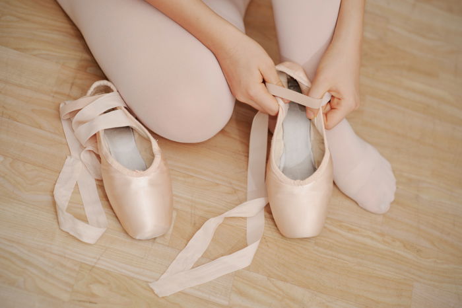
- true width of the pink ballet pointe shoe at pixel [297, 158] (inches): 2.9
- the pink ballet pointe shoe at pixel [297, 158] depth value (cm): 81.7
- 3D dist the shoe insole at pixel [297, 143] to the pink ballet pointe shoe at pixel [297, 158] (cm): 1.9
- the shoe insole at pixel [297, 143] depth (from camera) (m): 0.822
